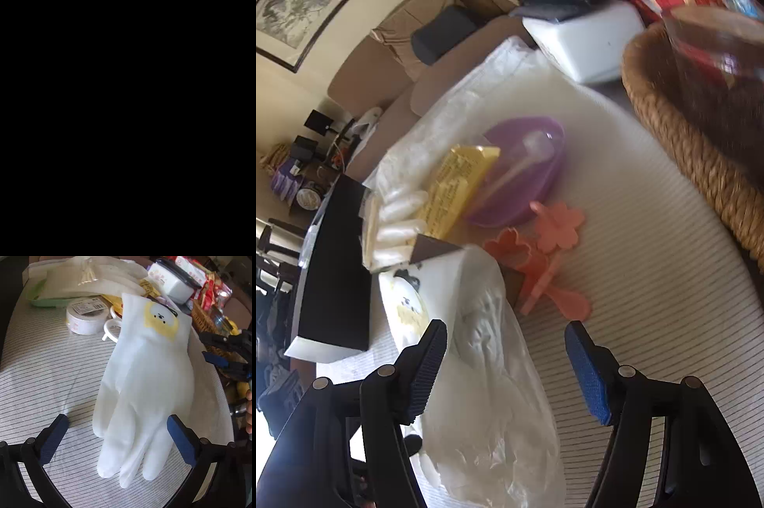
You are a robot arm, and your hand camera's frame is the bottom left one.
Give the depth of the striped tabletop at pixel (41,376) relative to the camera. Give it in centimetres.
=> 11.5cm
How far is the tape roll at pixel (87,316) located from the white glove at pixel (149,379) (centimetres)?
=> 11.2cm
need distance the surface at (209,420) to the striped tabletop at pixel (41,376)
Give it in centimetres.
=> 30.1cm
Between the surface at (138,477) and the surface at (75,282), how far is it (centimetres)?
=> 28.3cm
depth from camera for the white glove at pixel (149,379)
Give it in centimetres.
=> 12.7cm
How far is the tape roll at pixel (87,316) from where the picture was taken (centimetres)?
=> 13.4cm
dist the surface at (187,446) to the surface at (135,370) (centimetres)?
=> 9.1cm
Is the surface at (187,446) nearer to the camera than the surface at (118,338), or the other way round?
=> The surface at (187,446)
